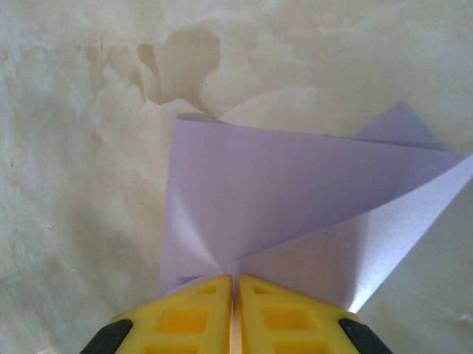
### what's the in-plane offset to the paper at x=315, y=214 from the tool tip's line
To line the gripper up with the paper, it should move 2.0 cm right and 3.1 cm up.

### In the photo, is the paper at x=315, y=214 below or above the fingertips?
In the photo, the paper at x=315, y=214 is above the fingertips.

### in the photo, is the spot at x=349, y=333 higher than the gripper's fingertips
No.

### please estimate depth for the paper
The z-distance from the camera to the paper is 7.6 cm.

